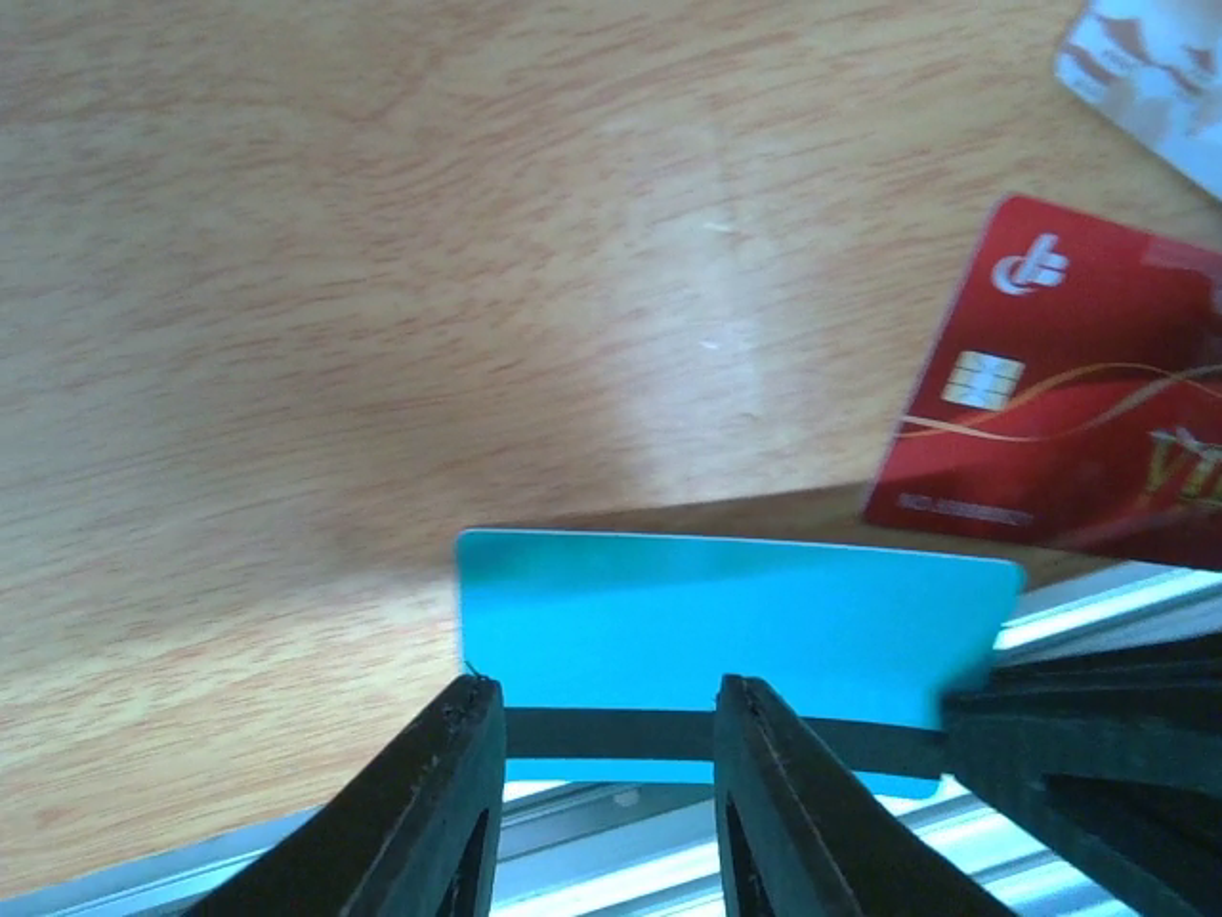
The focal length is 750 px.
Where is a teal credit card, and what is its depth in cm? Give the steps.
Location: (579, 619)
Endpoints: (461, 614), (993, 641)
Apparent span = √((993 − 461)² + (641 − 614)²) = 533 px
Physical span ≈ 8.4 cm
Distance = focal length × physical span / apparent span = 750 × 8.4 / 533 = 11.8 cm
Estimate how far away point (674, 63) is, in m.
0.088
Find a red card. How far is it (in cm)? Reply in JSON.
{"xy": [1062, 421], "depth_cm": 12.2}
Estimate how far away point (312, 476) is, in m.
0.104
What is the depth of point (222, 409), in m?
0.097
